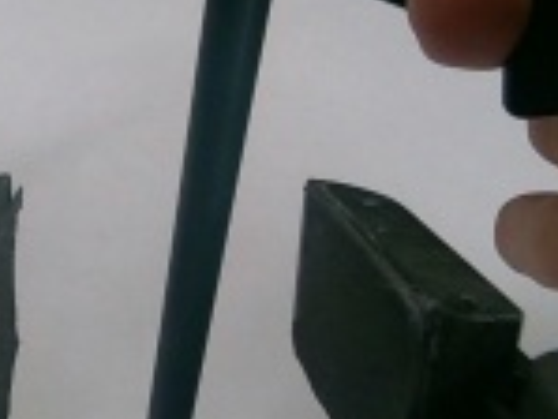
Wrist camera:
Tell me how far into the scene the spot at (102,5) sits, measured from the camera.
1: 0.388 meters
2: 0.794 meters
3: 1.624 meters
1
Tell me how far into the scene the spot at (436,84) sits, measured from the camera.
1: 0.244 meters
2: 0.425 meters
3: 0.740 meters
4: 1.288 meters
2
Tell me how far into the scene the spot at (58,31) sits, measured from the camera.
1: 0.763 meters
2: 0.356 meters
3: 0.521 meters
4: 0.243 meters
2
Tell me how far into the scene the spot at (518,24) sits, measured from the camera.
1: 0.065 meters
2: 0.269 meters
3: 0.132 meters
3
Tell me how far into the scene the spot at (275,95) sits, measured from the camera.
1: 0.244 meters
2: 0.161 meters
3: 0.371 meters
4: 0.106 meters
3
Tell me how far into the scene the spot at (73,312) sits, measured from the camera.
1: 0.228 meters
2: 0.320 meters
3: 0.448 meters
1
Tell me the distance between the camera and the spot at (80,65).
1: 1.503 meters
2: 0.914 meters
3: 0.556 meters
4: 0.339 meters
4
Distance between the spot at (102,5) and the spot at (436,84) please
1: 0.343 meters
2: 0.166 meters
2
